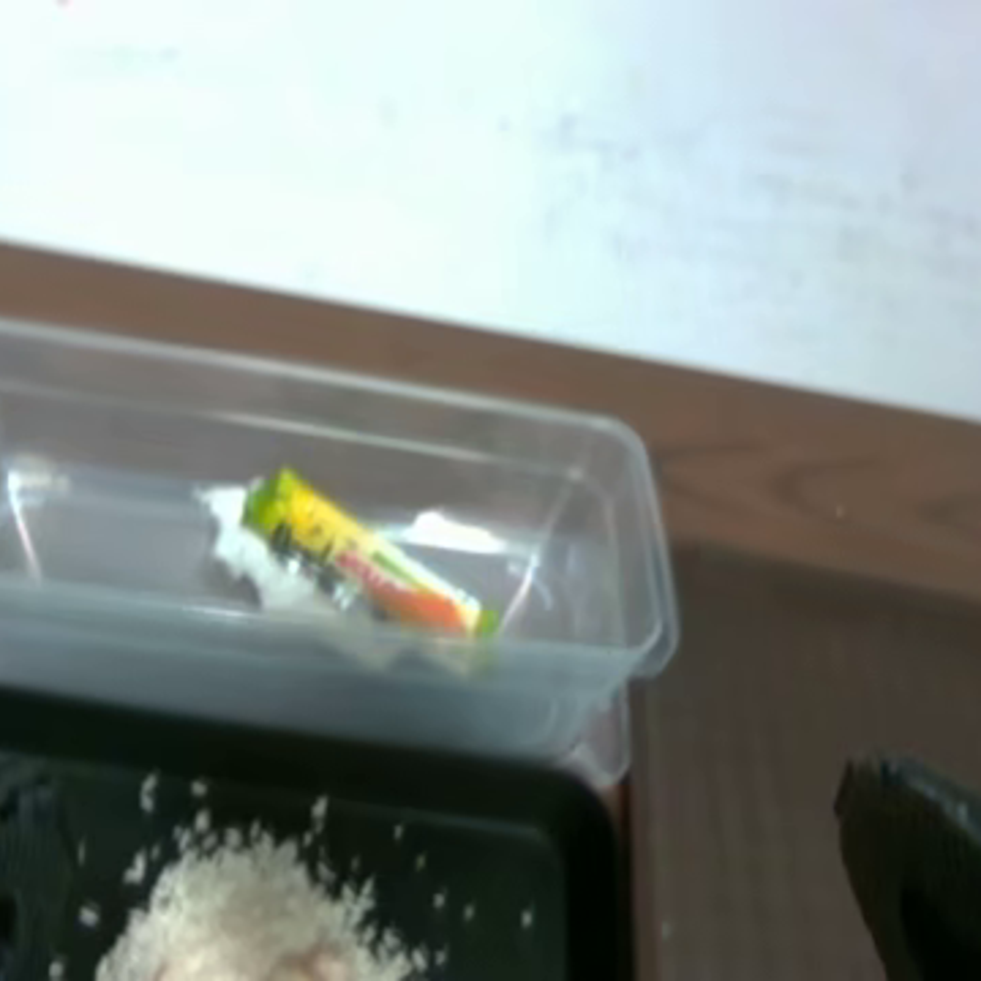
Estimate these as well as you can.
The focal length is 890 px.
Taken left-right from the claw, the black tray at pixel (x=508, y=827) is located 25 mm right.
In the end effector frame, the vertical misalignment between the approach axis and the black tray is 222 mm down.
